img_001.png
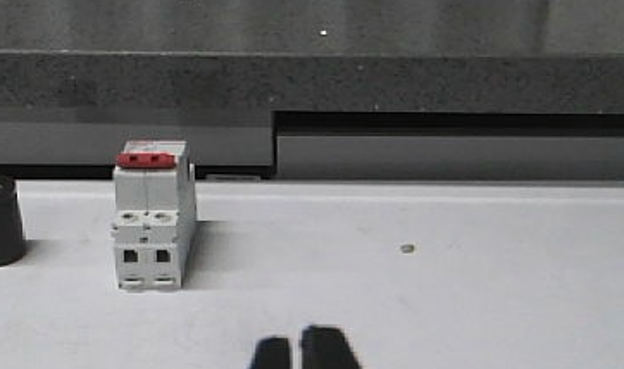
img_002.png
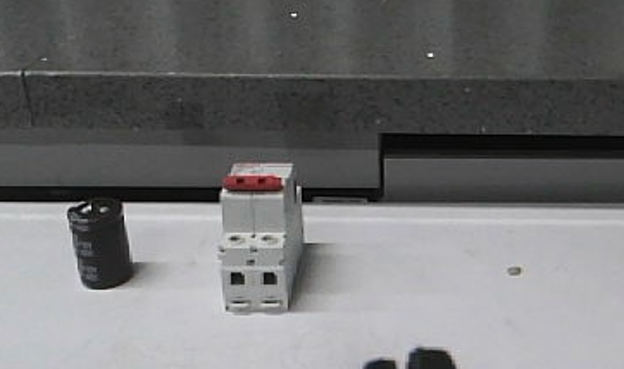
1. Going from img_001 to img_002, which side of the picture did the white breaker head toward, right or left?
Right
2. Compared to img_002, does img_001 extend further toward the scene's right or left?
Right
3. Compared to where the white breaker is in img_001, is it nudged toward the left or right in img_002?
Right
